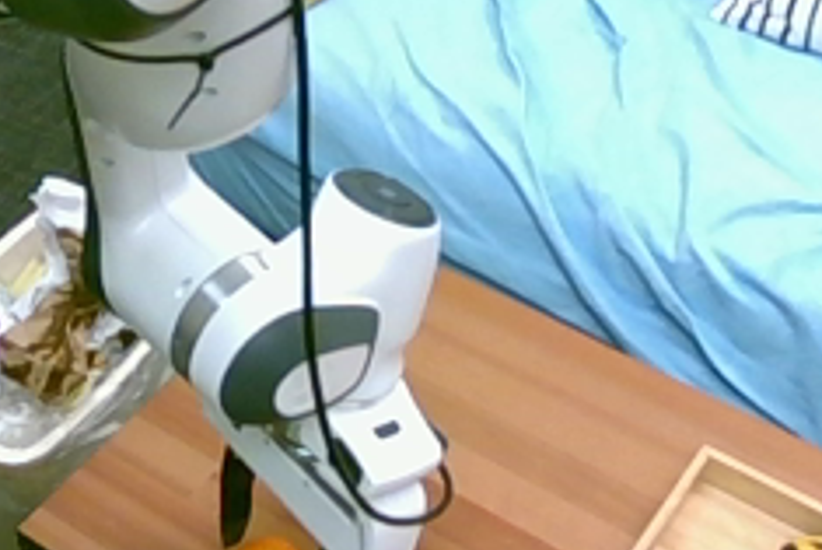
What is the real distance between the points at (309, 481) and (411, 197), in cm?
21.9
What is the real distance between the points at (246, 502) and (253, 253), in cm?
28.6
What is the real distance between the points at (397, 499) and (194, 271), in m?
0.212
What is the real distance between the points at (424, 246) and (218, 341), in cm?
14.1
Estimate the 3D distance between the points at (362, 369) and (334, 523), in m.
0.164
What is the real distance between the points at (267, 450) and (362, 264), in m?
0.217
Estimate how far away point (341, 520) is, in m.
0.949
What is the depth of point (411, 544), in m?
0.942
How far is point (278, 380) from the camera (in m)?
0.792
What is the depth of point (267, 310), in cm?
79.7
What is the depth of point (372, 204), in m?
0.836
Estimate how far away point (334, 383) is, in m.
0.821
